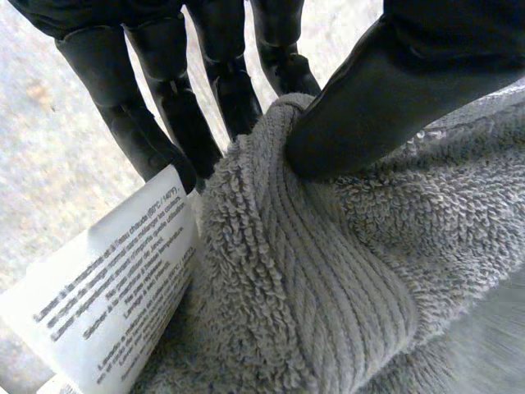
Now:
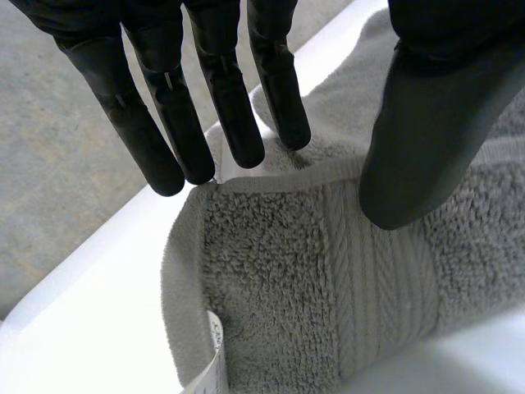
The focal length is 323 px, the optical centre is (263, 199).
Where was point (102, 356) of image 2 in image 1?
out of view
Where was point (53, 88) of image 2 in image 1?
[120, 184]
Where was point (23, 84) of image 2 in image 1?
[95, 181]
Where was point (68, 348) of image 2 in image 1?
out of view
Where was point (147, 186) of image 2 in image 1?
hidden
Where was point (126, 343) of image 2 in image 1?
out of view
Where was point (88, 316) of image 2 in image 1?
out of view
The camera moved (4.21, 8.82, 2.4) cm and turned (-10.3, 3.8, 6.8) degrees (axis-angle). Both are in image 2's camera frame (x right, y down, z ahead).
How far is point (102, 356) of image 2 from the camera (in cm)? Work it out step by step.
Match in image 1: out of view, so can't triangulate
Depth by eye ≈ 28.8 cm
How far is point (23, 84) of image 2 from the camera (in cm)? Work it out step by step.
Match in image 1: (95, 181)
Lens distortion: small
With the camera's turn undone = (95, 181) rotated by (10.3, -3.8, -6.8) degrees = (58, 143)
Disparity in y = 143 - 84 = 59 px
Pixels from centre = 143 - 199 = -56 px
Depth = (focal length · move down - pixels from centre · move ahead) / disparity = (323 · 8.82 - (-56) · 2.4) / 59 = (2848.86 - (-134.4)) / 59 = 2983.26 / 59 = 50.6 cm
